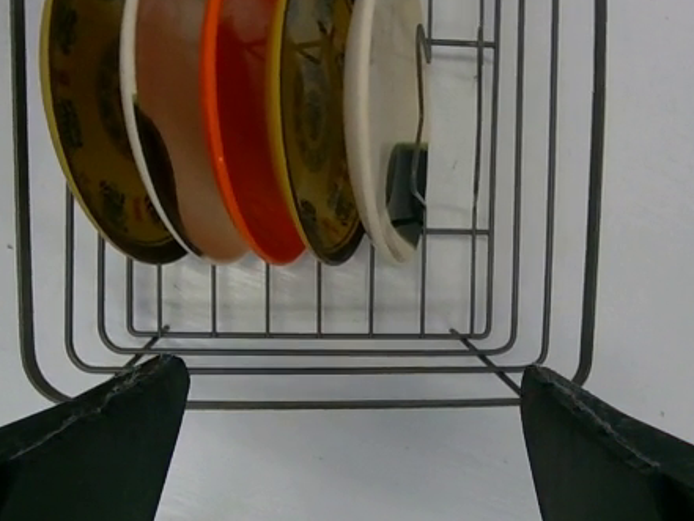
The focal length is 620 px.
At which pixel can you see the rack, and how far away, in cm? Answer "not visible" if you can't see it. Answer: (548, 238), 39 cm
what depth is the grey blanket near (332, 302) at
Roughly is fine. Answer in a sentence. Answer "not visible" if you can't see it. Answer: not visible
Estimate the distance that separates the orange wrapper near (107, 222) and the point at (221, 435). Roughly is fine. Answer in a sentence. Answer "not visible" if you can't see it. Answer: not visible
